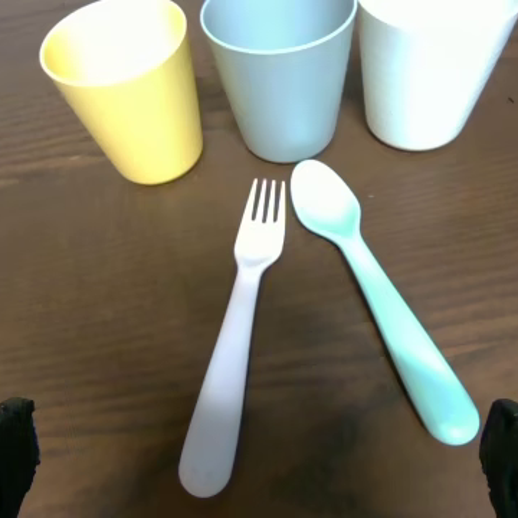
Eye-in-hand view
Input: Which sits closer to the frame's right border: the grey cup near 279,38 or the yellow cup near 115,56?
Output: the grey cup
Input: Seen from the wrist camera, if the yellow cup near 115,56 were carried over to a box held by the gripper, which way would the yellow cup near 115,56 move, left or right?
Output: right
